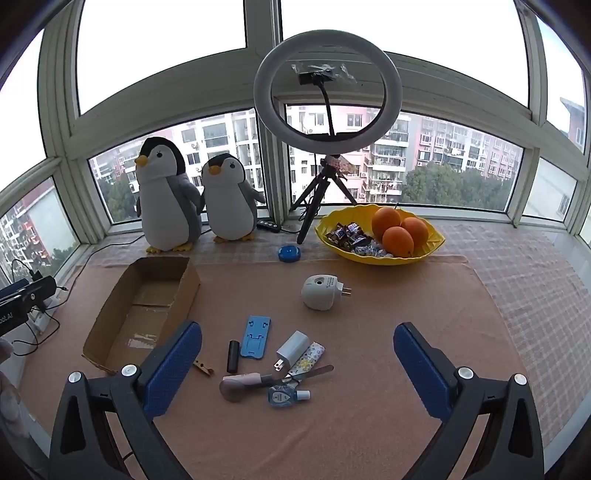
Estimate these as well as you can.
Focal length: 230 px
Question: Could a parallel gripper set to 13 centimeters close around the white charger plug located at [321, 290]?
Answer: Yes.

Question: Depth comparison between the white charger plug located at [321, 290] and the tripod located at [329, 172]: which is farther?
Answer: tripod

